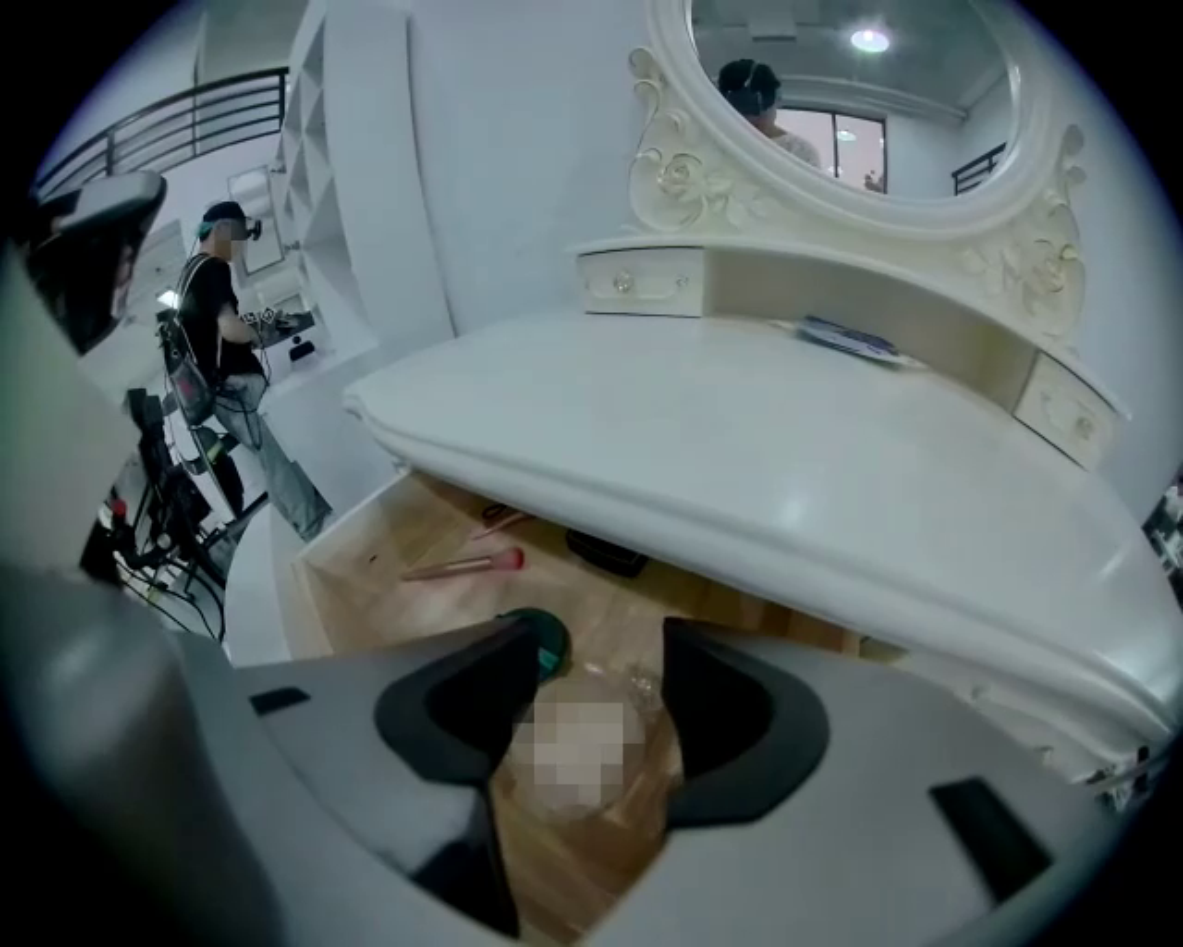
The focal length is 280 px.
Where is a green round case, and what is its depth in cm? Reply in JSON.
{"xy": [548, 637], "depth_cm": 17.3}
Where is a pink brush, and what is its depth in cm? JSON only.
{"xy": [464, 565], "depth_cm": 21.8}
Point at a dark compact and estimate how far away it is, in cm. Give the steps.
Position in the image: (609, 553)
Opposite edges: (566, 541), (643, 570)
Apparent size = sqrt((643 - 566)^2 + (570 - 541)^2) = 82 px
Actual size: about 6.5 cm
Distance from the camera = focal length * actual size / apparent size = 280 * 6.5 / 82 = 22.2 cm
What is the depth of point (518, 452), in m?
0.11
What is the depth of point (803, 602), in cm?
6.8
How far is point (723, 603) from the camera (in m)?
0.18
